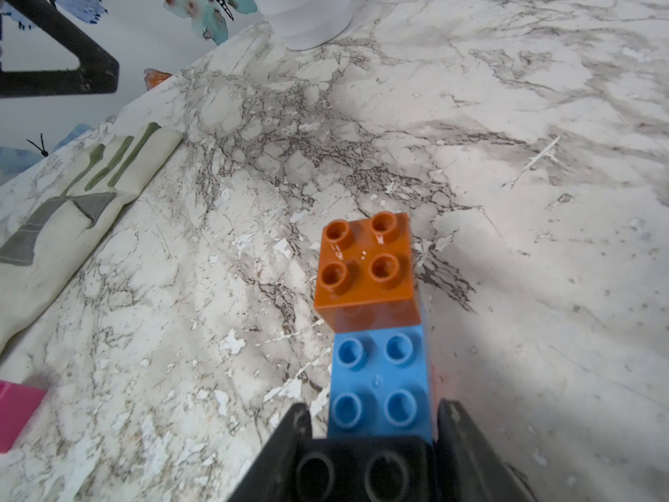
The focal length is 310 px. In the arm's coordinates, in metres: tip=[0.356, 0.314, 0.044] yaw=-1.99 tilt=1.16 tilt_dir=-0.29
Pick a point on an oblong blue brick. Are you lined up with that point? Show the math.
Oblong blue brick: at (378, 378)
Going straight down, the gripper lands at: (370, 423)
Gap right in the picture ≈ 0.007 m
Gap up in the picture ≈ 0.006 m
Picture right, in the arm's axes = (cos(yaw), sin(yaw)) = (cos(-1.99), sin(-1.99)) = (-0.407, -0.913)
Picture up, in the arm's axes = (-sin(yaw), cos(yaw)) = (0.913, -0.407)
Move = gap right * picture right + gap up * picture up = 0.007 * (-0.407, -0.913) + 0.006 * (0.913, -0.407) = (0.003, -0.009) m
Goal = tip + move = (0.356, 0.314) + (0.003, -0.009) = (0.359, 0.305) m
Distance to move = sqrt(0.003^2 + (-0.009)^2) = 0.009 m
Lined up (within 0.02 m)? 0.009 < 0.02, so yes
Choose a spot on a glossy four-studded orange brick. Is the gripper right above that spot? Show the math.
Glossy four-studded orange brick: at (365, 266)
Going straight down, the gripper lands at: (370, 423)
Gap right in the picture ≈ 0.007 m
Gap up in the picture ≈ 0.031 m
Picture right, in the arm's axes = (cos(yaw), sin(yaw)) = (cos(-1.99), sin(-1.99)) = (-0.407, -0.913)
Picture up, in the arm's axes = (-sin(yaw), cos(yaw)) = (0.913, -0.407)
Move = gap right * picture right + gap up * picture up = 0.007 * (-0.407, -0.913) + 0.031 * (0.913, -0.407) = (0.025, -0.019) m
Goal = tip + move = (0.356, 0.314) + (0.025, -0.019) = (0.381, 0.295) m
Distance to move = sqrt(0.025^2 + (-0.019)^2) = 0.031 m
Lined up (within 0.02 m)? 0.031 >= 0.02, so no
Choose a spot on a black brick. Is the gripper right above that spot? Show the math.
Black brick: at (364, 475)
Going straight down, the gripper lands at: (370, 423)
Gap right in the picture ≈ 0.004 m
Gap up in the picture ≈ -0.015 m
Picture right, in the arm's axes = (cos(yaw), sin(yaw)) = (cos(-1.99), sin(-1.99)) = (-0.407, -0.913)
Picture up, in the arm's axes = (-sin(yaw), cos(yaw)) = (0.913, -0.407)
Move = gap right * picture right + gap up * picture up = 0.004 * (-0.407, -0.913) + (-0.015) * (0.913, -0.407) = (-0.015, 0.002) m
Goal = tip + move = (0.356, 0.314) + (-0.015, 0.002) = (0.341, 0.316) m
Distance to move = sqrt((-0.015)^2 + 0.002^2) = 0.015 m
Lined up (within 0.02 m)? 0.015 < 0.02, so yes
